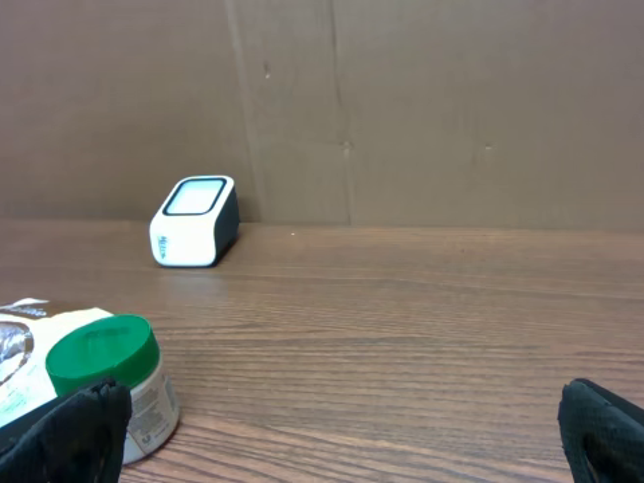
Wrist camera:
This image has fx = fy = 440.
Using depth, how far is point (184, 203) from point (148, 189)? No need to be exact. Tell me briefly. 20 centimeters or so.
distance camera point (148, 189)
No need to be exact. Answer in a sentence. Its depth is about 76 centimeters.
What distance separates point (24, 349) from the camera? No need to be exact. Tell me briefly. 41 centimeters.
How far from point (489, 110) is point (24, 349)? No need to be exact. Answer in a sentence. They're about 56 centimeters apart.
Give me the depth of point (489, 110). No need to be exact. Tell me briefly. Looks like 53 centimeters.
In terms of distance to the camera, which is greater: point (518, 266) or point (452, 452)? Answer in a sentence. Point (518, 266) is the more distant one.
Does point (184, 203) sit beyond the 40 centimeters mark from the camera? Yes or no? Yes
